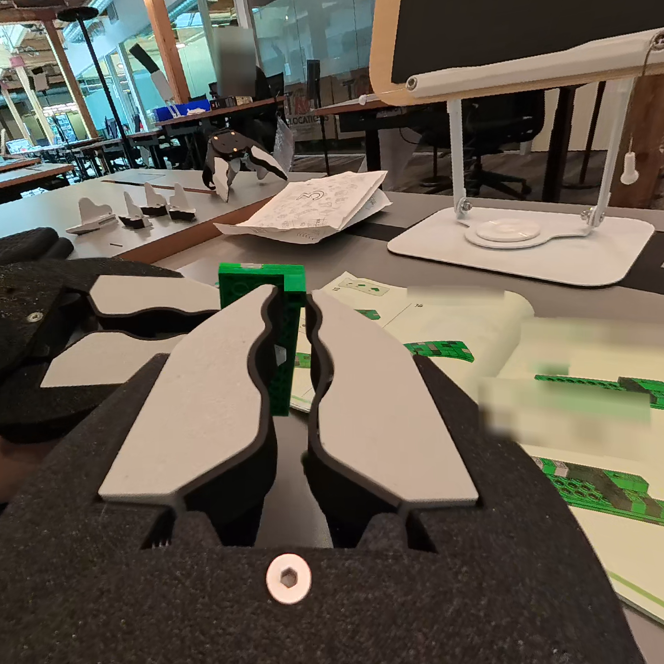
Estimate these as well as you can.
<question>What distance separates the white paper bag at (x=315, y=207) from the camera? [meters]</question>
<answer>0.490 meters</answer>
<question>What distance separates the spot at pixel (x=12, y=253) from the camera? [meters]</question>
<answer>0.447 meters</answer>
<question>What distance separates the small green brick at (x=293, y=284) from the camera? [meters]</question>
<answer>0.135 meters</answer>
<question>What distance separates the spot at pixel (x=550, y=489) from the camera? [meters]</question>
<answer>0.070 meters</answer>
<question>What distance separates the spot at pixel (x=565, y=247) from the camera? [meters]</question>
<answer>0.395 meters</answer>
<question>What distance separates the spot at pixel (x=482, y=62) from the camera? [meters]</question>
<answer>0.347 meters</answer>
